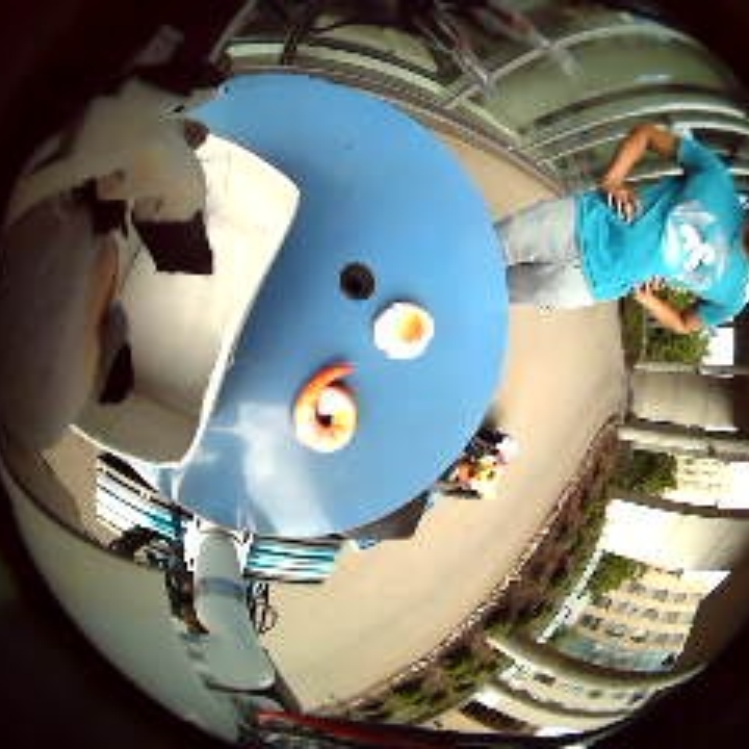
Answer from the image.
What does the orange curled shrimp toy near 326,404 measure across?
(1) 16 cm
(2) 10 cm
2
